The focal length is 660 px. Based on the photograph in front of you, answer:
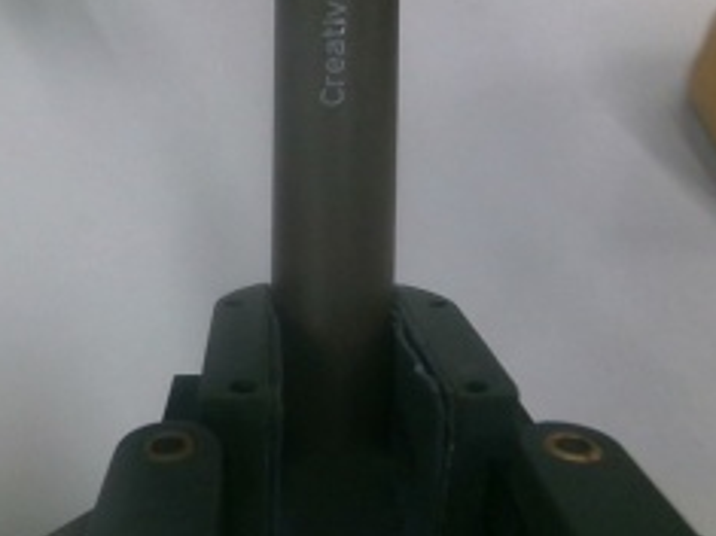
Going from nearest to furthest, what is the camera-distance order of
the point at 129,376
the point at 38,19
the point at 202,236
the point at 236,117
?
the point at 129,376, the point at 202,236, the point at 236,117, the point at 38,19

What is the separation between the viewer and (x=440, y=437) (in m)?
0.073

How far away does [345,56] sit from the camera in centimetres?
7.7

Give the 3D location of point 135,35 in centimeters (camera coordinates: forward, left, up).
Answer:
(26.0, 9.0, 9.4)

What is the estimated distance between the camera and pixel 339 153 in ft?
0.254

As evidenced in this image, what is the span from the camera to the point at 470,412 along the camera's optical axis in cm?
7.1

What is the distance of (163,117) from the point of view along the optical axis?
242mm

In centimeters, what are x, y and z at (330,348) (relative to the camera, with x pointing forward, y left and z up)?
(8.3, 0.4, -1.0)

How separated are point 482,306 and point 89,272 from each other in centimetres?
12.9

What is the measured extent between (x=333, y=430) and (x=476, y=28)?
209mm

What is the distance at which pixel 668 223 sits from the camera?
22.1 cm

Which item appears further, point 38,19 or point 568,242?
point 38,19

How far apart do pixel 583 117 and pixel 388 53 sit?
0.176 metres

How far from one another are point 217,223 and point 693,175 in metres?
0.155

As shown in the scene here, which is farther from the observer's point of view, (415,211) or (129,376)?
(415,211)

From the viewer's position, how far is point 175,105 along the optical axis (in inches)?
9.62

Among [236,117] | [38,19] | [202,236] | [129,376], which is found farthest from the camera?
[38,19]

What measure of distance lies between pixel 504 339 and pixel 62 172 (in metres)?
0.164

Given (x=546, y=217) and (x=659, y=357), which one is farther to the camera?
(x=546, y=217)

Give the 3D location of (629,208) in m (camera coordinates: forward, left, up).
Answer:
(0.223, -0.084, 0.018)

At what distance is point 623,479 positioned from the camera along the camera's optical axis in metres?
0.065

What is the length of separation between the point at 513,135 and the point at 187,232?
116 millimetres

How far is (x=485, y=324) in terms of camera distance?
0.679 ft
